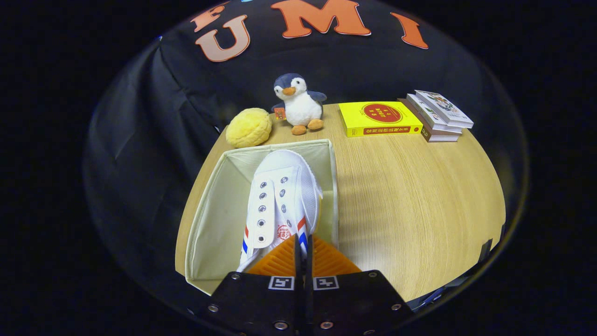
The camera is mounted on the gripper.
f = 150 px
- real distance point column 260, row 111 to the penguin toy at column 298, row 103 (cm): 13.5
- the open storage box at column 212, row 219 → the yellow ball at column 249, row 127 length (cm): 33.1
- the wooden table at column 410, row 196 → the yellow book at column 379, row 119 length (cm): 28.7
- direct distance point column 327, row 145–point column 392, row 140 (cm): 30.8
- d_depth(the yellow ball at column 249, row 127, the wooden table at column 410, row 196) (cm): 13.9
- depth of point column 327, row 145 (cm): 21.2
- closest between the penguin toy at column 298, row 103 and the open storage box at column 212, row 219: open storage box
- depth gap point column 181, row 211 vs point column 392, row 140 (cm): 28.4
